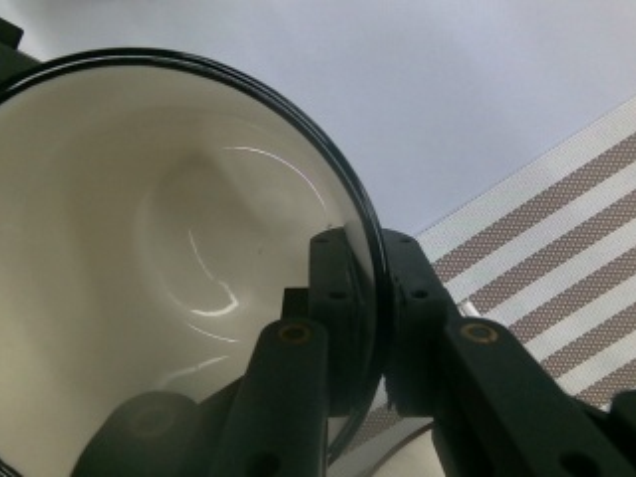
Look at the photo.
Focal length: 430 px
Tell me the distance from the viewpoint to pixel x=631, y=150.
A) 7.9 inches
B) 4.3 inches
A

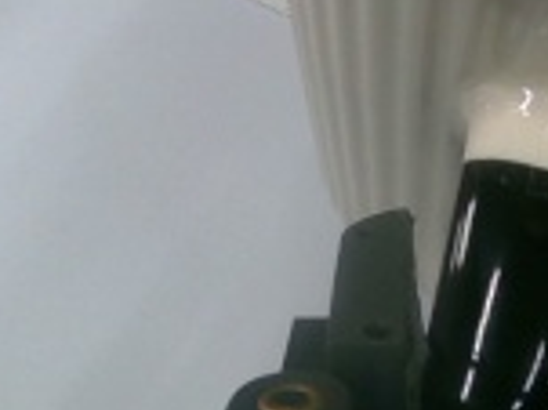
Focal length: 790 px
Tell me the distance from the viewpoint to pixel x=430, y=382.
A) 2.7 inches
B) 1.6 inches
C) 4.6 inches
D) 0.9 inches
A

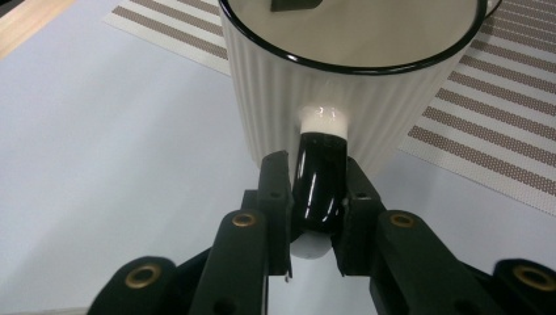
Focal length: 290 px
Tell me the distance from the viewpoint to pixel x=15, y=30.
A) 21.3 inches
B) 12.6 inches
B

